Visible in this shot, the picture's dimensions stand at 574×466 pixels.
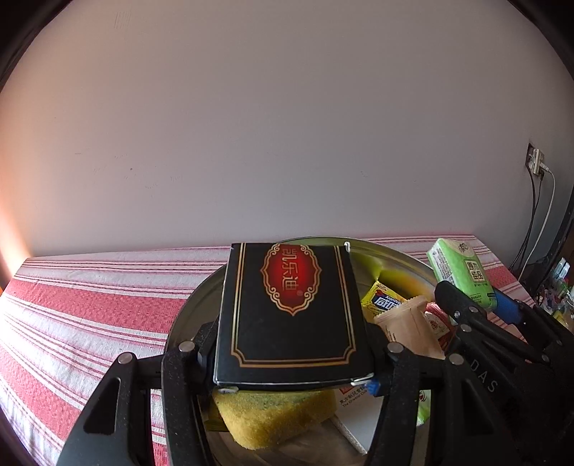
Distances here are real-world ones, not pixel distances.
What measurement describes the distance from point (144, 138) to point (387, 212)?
1.276 feet

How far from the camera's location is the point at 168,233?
31.5 centimetres

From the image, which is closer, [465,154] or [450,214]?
[465,154]

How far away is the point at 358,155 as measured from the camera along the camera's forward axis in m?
0.279

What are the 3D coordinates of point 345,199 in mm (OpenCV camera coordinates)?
(86, -71, 317)

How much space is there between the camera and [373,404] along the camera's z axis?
11.8 cm

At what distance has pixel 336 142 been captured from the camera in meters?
0.266

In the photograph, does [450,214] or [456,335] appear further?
[450,214]

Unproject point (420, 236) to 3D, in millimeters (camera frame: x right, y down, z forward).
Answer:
(259, -20, 374)

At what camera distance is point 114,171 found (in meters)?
0.241

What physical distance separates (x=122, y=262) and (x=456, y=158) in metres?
0.602

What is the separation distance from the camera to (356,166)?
289 mm

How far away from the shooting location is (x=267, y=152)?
10.49 inches

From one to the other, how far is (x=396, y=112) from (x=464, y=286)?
25.3 centimetres

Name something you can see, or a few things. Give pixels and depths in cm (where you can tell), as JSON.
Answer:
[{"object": "round metal basin", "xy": [201, 298], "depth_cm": 16.8}, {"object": "yellow sponge", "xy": [273, 416]}, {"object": "tissue pack", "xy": [461, 272], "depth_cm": 12.3}]

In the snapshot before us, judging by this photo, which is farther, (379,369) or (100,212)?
(100,212)

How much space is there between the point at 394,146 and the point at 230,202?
25.5 centimetres

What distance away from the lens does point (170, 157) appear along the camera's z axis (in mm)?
249
